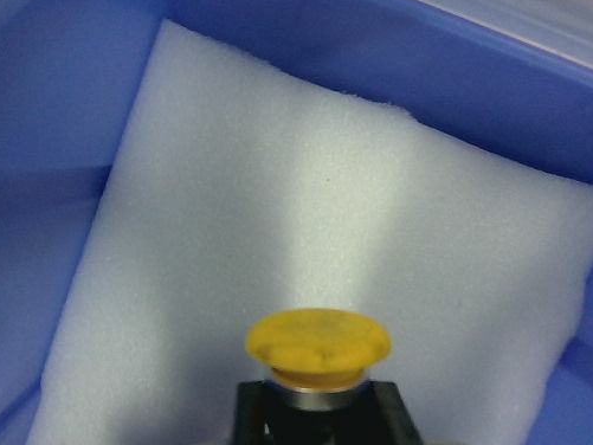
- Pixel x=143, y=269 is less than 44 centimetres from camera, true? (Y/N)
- Y
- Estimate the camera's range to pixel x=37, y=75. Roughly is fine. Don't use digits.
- Twelve centimetres
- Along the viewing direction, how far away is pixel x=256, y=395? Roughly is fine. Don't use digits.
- Fifteen centimetres
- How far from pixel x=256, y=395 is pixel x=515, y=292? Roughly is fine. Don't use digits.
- Ten centimetres
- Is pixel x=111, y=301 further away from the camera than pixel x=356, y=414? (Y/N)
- Y
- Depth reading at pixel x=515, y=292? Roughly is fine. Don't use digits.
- Twenty centimetres
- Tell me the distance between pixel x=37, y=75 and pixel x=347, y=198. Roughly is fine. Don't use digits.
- Eleven centimetres
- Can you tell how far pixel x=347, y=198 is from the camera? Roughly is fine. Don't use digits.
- Nineteen centimetres
